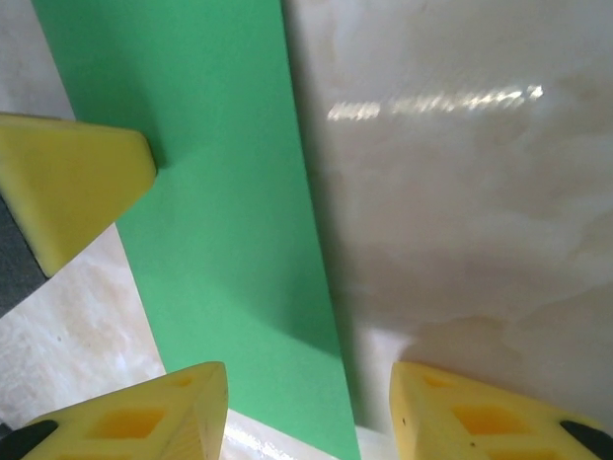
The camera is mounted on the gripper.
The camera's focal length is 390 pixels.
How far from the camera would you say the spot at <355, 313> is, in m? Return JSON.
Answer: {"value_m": 0.095}
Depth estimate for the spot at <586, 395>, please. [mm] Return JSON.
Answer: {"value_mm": 71}
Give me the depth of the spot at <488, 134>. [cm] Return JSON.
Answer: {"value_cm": 6.6}
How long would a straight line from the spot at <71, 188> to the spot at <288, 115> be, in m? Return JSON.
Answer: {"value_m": 0.049}
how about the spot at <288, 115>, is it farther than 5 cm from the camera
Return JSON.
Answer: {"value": true}
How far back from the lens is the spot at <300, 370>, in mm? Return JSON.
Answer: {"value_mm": 112}
